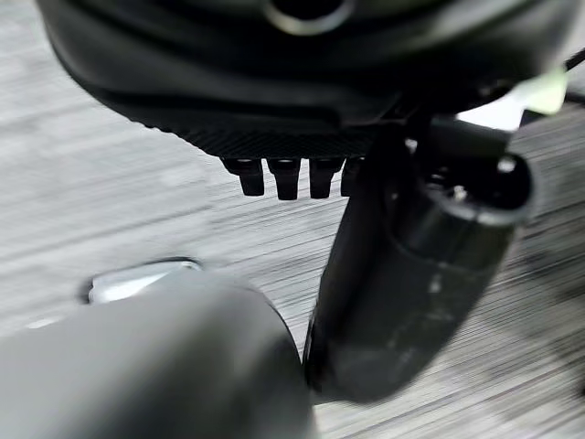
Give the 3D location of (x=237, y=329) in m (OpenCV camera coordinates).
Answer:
(-0.038, 0.053, 0.149)

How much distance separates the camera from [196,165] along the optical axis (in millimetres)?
612

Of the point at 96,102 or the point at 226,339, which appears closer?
the point at 226,339

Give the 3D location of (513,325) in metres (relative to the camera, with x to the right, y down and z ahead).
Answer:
(0.498, 0.227, 0.671)

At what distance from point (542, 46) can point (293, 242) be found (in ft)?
1.913

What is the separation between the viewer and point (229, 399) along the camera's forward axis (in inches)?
4.79

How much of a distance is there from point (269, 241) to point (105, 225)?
1.108ft

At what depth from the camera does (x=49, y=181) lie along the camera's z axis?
1.863ft

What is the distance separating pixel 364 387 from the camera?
2.80 inches

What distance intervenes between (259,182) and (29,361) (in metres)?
0.154

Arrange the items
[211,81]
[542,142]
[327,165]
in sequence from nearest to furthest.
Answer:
1. [211,81]
2. [327,165]
3. [542,142]

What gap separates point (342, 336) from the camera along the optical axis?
0.067 metres

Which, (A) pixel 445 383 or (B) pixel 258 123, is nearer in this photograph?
(B) pixel 258 123

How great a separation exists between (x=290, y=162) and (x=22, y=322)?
71.6cm

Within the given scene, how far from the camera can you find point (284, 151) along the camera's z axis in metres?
0.083

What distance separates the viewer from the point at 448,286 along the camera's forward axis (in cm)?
4.7

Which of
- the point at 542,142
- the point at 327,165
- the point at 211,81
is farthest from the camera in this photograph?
the point at 542,142

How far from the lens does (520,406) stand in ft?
2.119

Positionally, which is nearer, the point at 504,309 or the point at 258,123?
the point at 258,123

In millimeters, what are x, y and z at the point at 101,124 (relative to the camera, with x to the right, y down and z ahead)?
(-445, -230, 596)

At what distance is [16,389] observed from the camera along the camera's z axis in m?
0.129

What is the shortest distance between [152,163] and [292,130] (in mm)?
642
